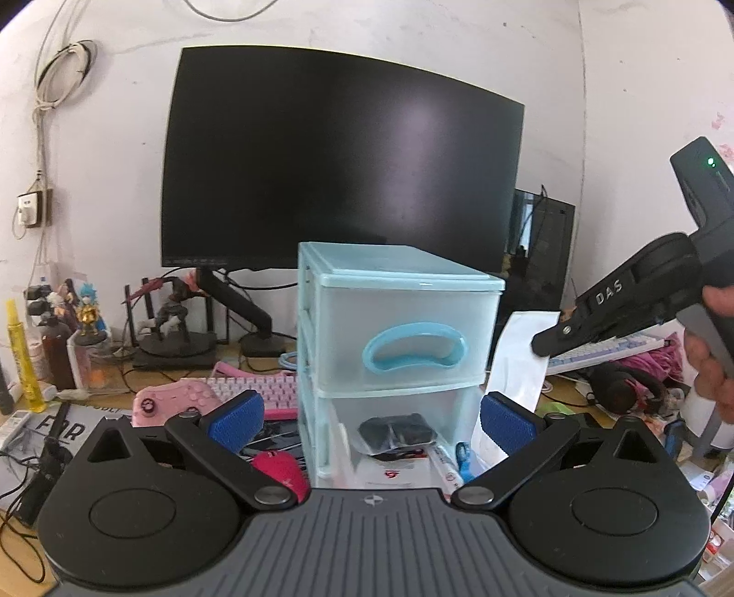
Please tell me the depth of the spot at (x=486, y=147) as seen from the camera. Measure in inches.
19.7in.

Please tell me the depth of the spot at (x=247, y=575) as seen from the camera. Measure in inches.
1.5in.

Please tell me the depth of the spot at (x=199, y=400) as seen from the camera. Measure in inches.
15.1in.

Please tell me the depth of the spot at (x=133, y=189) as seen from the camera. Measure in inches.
23.8in.

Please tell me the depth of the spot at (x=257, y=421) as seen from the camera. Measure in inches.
5.1in.

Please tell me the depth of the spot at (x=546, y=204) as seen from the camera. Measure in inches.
28.2in.

